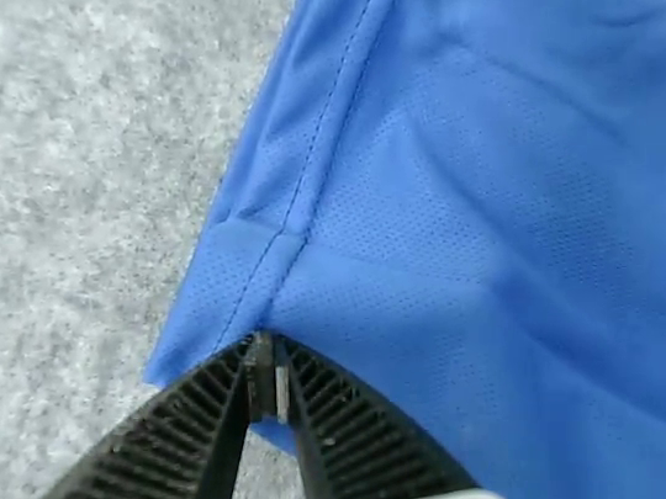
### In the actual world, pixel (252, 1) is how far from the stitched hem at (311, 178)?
Roughly 46 mm in a straight line.

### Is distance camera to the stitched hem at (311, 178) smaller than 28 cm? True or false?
True.

